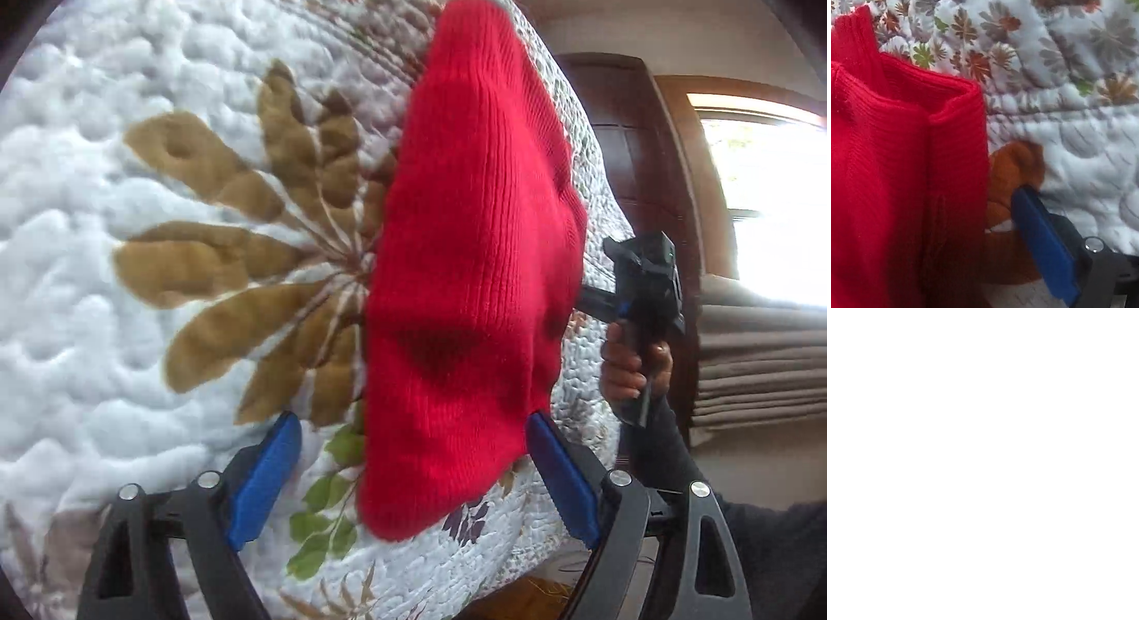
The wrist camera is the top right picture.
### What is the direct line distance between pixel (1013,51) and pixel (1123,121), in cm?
5

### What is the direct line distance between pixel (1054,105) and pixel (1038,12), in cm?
4

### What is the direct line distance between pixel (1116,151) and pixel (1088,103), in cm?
2

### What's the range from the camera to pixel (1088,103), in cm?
10

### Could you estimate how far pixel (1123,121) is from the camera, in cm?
9

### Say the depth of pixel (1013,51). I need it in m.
0.11

